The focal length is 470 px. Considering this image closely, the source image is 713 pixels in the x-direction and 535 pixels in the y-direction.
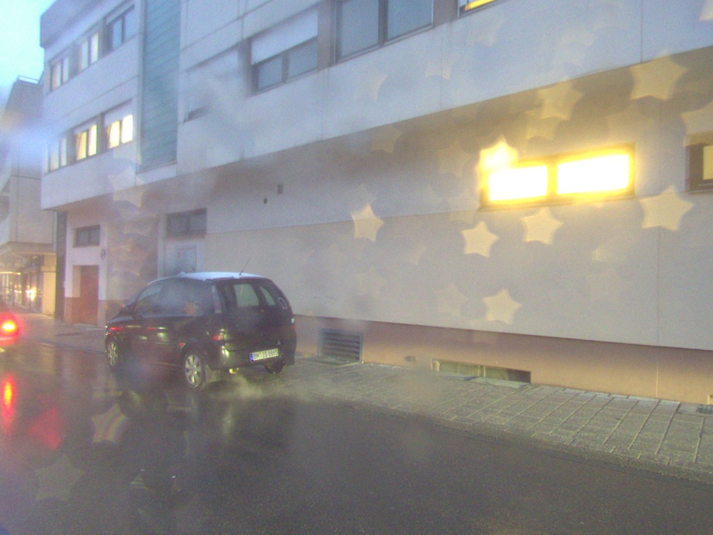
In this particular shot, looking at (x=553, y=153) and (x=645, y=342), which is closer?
(x=645, y=342)

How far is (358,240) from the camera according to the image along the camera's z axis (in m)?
8.91

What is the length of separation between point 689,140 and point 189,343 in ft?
22.4

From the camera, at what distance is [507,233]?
23.4ft

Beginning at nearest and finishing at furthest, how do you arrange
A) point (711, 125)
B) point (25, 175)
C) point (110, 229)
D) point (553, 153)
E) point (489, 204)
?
point (711, 125), point (553, 153), point (489, 204), point (110, 229), point (25, 175)

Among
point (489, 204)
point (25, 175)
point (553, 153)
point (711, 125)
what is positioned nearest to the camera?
point (711, 125)

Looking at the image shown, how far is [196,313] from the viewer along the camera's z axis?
655 cm

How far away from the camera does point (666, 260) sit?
588cm

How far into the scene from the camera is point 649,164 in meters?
6.06

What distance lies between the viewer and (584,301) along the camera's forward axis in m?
6.45

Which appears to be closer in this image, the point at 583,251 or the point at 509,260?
the point at 583,251

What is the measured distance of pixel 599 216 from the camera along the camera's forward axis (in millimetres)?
6379

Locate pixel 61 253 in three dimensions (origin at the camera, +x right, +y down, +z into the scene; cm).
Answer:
(-1292, -57, 2029)

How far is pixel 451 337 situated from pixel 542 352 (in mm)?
1444

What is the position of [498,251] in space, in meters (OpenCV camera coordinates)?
(2.15, -0.24, 7.21)

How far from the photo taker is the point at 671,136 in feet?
19.4

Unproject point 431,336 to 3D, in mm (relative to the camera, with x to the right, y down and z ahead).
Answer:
(1260, 1131, 7904)

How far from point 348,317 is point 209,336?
10.4 ft

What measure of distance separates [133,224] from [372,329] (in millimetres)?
11609

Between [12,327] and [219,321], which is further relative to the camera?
[12,327]

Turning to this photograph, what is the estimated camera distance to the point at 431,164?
802cm

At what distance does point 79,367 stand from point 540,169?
17.6 m

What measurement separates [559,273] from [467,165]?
2.19 m
